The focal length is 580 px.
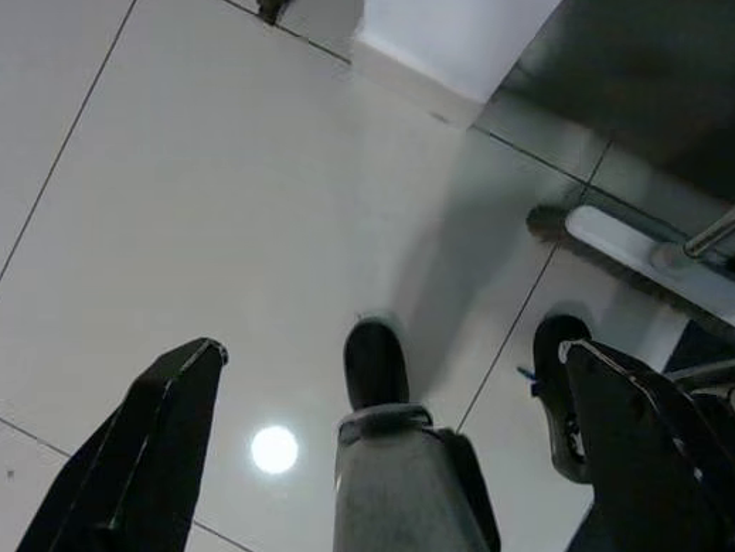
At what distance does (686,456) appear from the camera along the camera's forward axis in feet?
0.25

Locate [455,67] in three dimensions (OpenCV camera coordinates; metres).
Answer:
(0.077, -0.184, 0.512)

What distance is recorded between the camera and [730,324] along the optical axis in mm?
616

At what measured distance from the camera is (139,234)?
663 mm

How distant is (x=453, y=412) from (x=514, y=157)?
11.74 inches

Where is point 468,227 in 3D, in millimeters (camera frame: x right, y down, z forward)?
(114, -56, 662)

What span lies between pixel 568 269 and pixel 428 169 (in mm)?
196

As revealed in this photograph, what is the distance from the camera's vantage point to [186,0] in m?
0.67

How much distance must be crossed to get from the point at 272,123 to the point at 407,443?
451 mm

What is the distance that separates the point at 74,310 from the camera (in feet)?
2.19

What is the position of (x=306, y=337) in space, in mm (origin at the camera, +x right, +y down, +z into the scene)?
(-70, 71, 664)

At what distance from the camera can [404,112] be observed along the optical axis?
2.162 feet

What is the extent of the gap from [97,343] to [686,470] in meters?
0.69

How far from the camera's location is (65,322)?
2.186ft

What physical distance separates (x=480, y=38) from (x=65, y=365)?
1.865 ft

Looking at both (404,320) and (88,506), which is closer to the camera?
(88,506)

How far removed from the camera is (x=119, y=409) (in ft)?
0.27

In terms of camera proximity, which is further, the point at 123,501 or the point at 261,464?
the point at 261,464

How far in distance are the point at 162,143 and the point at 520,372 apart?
48.7 centimetres

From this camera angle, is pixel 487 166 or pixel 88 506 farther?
pixel 487 166

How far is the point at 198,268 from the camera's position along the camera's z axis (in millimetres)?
662
